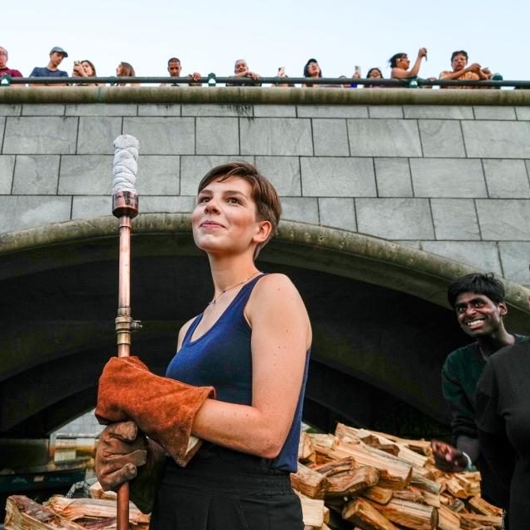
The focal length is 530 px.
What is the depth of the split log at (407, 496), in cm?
437.1
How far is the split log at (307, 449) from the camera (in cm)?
452.3
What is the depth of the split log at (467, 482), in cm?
531.6
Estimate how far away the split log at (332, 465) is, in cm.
435.9
